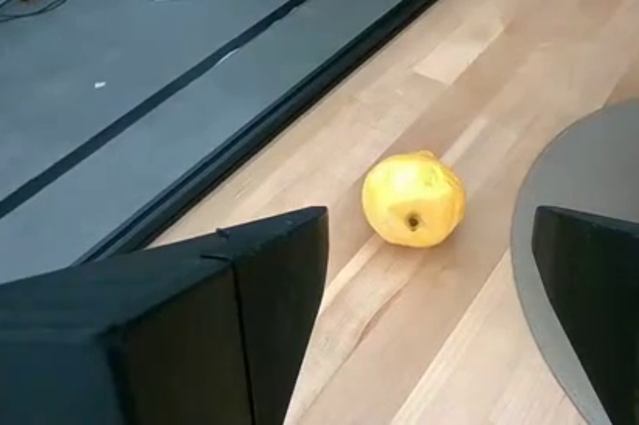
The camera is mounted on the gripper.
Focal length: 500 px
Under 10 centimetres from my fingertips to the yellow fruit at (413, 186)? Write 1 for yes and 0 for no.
0
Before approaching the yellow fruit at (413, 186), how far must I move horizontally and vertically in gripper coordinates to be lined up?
right: 1.1 centimetres; down: 10.3 centimetres
